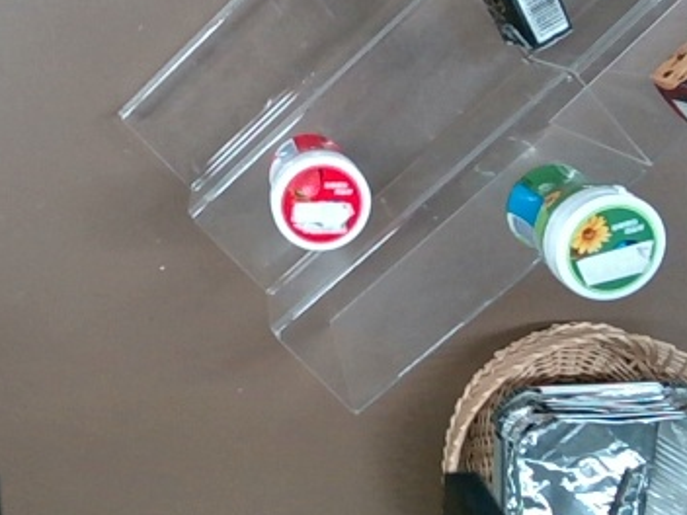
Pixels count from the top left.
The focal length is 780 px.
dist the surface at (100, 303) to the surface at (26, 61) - 18.9cm.
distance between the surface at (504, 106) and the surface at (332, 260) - 17.1cm.
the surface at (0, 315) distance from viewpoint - 58.0cm.
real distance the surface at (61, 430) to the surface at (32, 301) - 11.3cm.
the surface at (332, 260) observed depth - 53.3cm.
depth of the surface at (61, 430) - 61.8cm.
